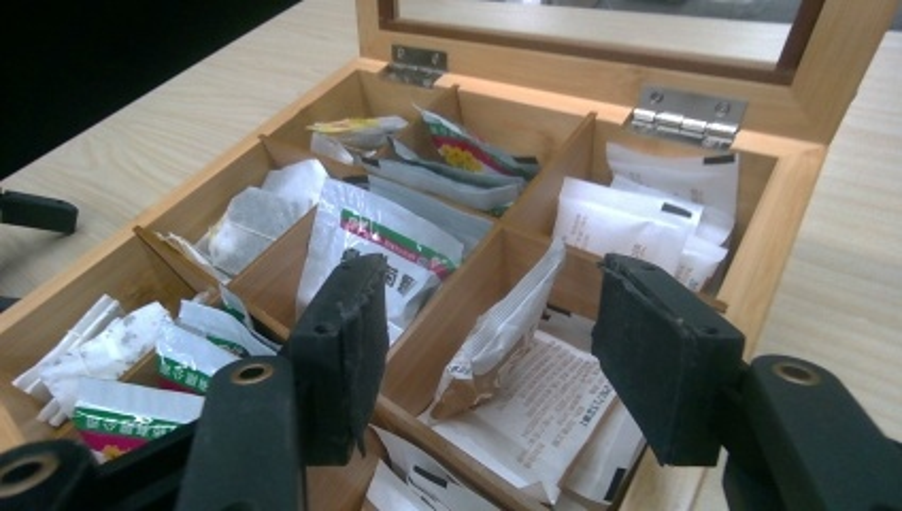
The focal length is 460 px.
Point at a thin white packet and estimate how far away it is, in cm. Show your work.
Location: (611, 220)
Edges: (558, 208), (684, 240)
Size in the image = √((684 − 558)² + (240 − 208)²) = 130 px
True size ≈ 4.7 cm
Distance = focal length × true size ÷ size in the image = 460 × 4.7 ÷ 130 = 16.6 cm
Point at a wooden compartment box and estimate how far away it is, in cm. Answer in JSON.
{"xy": [543, 92], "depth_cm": 20.5}
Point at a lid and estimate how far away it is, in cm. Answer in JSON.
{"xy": [592, 54], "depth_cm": 18.9}
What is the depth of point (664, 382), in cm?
7.4
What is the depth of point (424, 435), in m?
0.116
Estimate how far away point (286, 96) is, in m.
0.409
